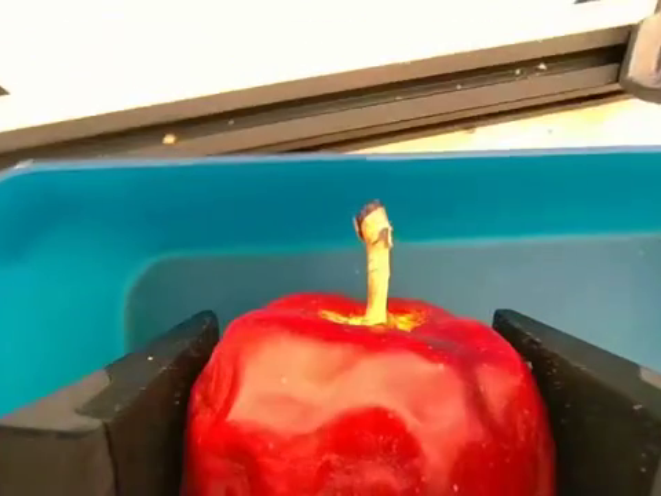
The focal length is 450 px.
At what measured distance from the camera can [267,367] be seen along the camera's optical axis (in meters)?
0.07

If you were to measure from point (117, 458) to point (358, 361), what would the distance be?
0.04 meters

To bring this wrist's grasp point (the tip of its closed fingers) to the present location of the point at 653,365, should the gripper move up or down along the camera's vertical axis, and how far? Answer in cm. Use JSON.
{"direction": "down", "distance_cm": 2.4}

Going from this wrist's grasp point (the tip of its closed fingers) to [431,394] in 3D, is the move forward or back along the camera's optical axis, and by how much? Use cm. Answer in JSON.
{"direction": "back", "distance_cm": 3.9}

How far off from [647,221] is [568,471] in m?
0.12

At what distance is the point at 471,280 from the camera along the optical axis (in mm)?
162

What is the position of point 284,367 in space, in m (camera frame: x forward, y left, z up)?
(0.073, 0.008, -0.020)

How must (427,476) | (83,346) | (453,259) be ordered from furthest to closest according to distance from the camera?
(453,259)
(83,346)
(427,476)

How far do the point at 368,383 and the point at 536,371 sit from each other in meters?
0.04

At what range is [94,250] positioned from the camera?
0.467ft

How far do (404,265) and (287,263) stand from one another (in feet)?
0.14

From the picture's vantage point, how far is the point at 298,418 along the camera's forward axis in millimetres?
68

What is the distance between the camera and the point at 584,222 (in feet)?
0.53

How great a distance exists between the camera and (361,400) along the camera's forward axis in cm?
6.9

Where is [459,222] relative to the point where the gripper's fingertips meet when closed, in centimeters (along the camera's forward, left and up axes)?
(4.5, -3.7, 2.8)

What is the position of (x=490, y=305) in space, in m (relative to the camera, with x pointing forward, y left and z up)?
(0.161, -0.058, -0.021)

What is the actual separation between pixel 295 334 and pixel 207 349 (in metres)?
0.02

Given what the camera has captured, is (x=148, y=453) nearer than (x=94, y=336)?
Yes

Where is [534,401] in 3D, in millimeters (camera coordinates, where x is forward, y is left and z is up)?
(80, -37, -28)

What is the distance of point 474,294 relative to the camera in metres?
0.16

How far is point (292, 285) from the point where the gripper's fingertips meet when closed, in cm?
5.3

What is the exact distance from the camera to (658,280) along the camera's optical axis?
6.61 inches

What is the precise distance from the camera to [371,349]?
74 millimetres

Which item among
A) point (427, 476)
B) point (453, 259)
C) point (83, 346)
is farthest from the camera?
point (453, 259)

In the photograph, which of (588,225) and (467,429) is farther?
(588,225)

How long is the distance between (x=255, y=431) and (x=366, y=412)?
17 mm

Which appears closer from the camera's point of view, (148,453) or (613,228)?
(148,453)
